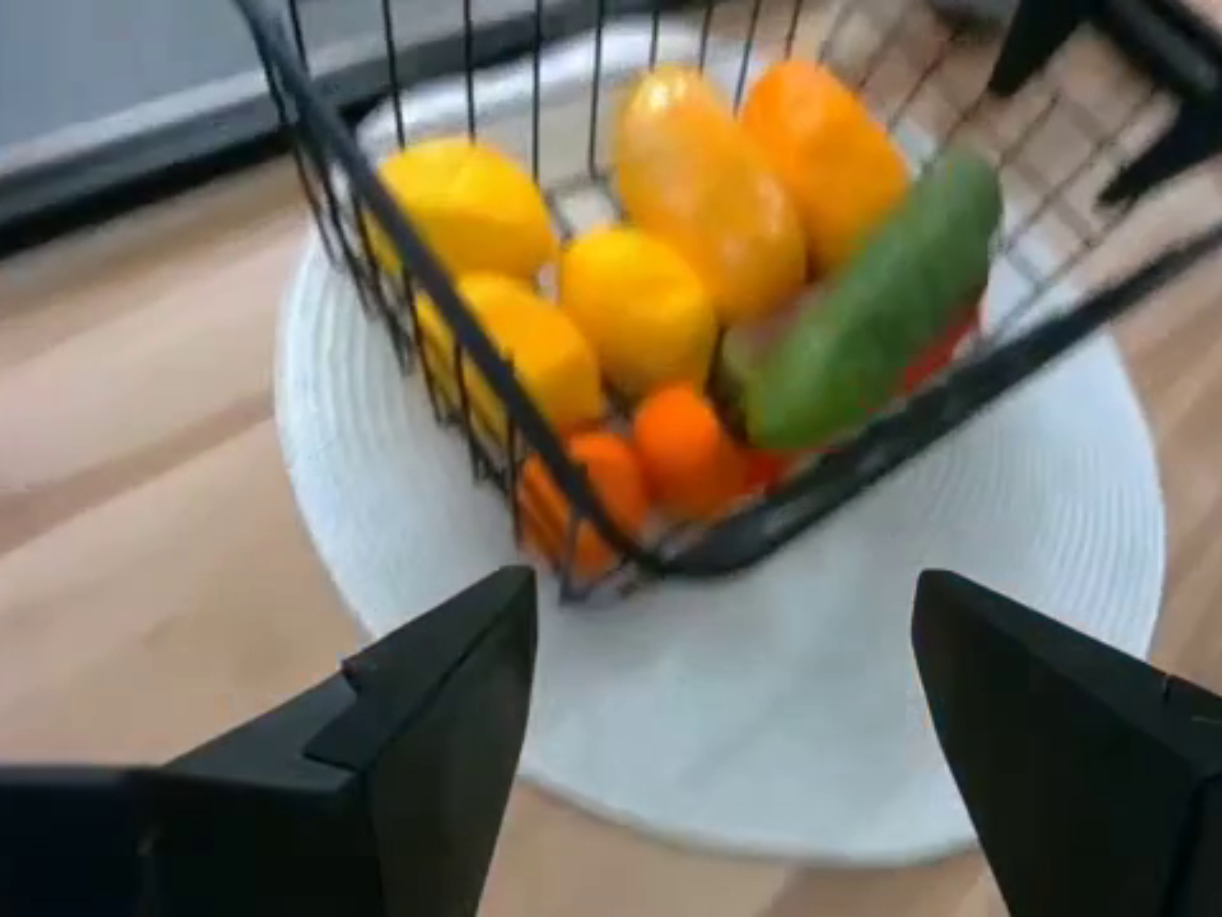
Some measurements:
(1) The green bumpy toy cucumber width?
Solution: 3.7 cm
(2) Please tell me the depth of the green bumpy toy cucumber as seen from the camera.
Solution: 25.5 cm
